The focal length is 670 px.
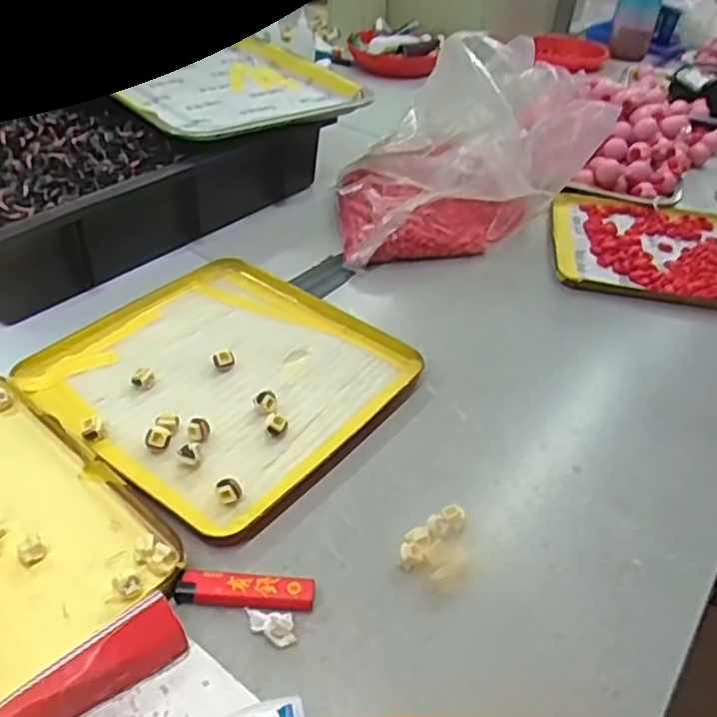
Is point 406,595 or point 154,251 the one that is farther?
point 154,251

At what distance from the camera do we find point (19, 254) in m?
0.536

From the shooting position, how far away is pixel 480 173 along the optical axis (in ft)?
2.199

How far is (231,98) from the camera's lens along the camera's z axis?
75.4 cm

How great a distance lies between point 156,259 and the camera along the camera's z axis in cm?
66.8

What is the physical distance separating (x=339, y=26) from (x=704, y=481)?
1.056 meters

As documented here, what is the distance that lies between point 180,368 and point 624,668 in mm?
369

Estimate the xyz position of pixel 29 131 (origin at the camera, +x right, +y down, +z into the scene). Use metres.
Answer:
(-0.359, -0.248, 0.733)

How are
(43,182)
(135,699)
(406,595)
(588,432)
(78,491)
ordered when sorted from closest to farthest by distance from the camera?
(135,699)
(406,595)
(78,491)
(588,432)
(43,182)

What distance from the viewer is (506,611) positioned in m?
0.395

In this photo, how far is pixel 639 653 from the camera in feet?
1.236

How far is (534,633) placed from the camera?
0.386 metres

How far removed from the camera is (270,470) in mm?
465

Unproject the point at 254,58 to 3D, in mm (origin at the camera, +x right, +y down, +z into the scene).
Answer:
(-134, -386, 865)

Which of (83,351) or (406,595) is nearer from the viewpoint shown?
(406,595)

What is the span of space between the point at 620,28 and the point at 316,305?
1.052 m

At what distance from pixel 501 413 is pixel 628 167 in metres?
0.446

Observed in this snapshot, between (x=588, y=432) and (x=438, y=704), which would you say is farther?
(x=588, y=432)

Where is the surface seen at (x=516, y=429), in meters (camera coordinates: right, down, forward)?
(0.121, 0.055, 0.514)

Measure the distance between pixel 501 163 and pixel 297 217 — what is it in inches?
9.25

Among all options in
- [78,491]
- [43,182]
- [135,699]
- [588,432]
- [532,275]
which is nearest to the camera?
[135,699]

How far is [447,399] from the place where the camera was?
1.756 feet

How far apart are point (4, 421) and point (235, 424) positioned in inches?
6.38
